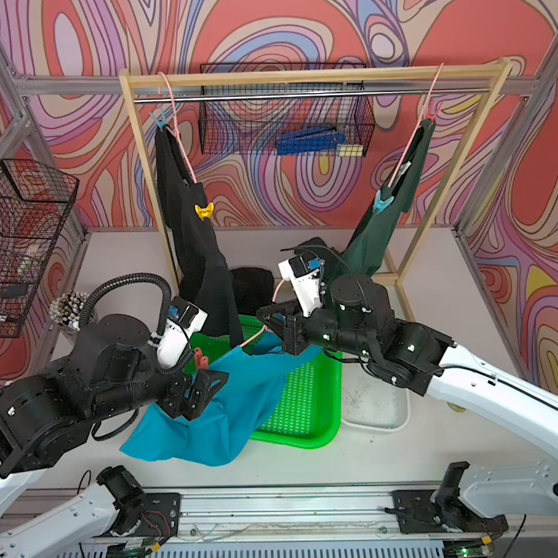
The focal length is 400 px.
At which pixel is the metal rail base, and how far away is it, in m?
(253, 532), 0.743 m
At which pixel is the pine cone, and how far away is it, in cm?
(58, 308), 82.4 cm
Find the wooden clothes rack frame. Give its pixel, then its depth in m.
(130, 79), 0.606 m
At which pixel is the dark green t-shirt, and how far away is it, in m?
(362, 254), 0.672 m
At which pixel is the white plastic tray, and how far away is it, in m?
(370, 401), 0.893 m
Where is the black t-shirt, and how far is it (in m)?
(210, 295), 0.681 m
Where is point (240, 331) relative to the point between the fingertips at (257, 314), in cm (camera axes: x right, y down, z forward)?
-3.2, 3.9, 6.6
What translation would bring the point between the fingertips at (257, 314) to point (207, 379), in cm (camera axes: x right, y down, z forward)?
-6.6, 6.4, -16.9
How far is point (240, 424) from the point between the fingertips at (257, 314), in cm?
23.7
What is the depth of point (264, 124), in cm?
101.8
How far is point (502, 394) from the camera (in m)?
0.46
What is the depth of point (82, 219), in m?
1.23
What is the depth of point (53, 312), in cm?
82.2
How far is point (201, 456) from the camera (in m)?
0.75
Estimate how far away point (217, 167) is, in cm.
111.0
